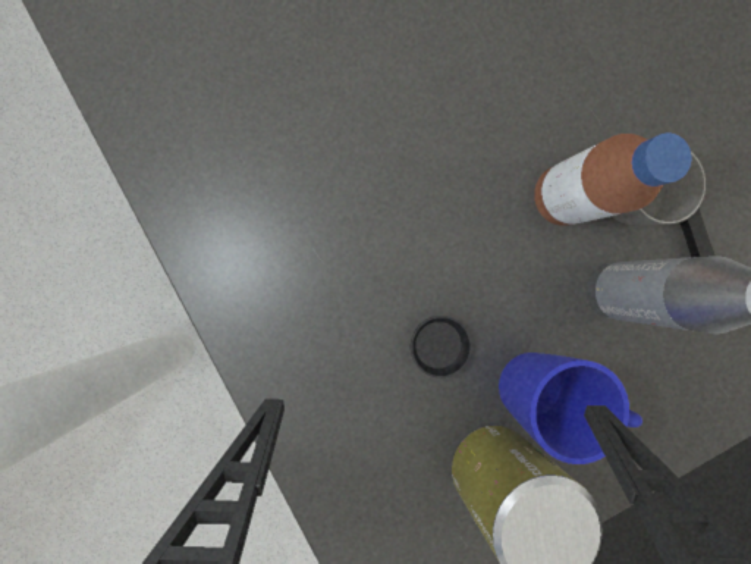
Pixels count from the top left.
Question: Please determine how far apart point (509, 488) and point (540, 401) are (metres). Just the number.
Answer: 0.123

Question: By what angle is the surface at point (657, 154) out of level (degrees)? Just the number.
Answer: 0

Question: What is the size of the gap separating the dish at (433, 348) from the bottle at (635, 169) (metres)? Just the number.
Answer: 0.120

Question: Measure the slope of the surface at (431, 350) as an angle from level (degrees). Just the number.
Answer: 0

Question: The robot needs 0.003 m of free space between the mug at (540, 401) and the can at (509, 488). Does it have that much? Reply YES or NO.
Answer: YES.

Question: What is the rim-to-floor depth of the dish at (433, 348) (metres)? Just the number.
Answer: 0.010

